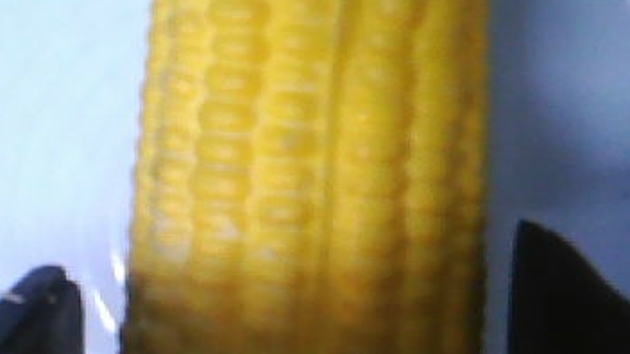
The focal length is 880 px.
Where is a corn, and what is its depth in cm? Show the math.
Position in the image: (299, 349)
Edge pixels: (144, 98), (486, 113)
Size in pixels = √((486 − 144)² + (113 − 98)²) = 342 px
Actual size ≈ 4.2 cm
Distance from the camera = focal length × actual size ÷ size in pixels = 880 × 4.2 ÷ 342 = 10.8 cm
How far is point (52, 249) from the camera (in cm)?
16.2
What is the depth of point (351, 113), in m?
0.100
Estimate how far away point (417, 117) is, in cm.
10.1
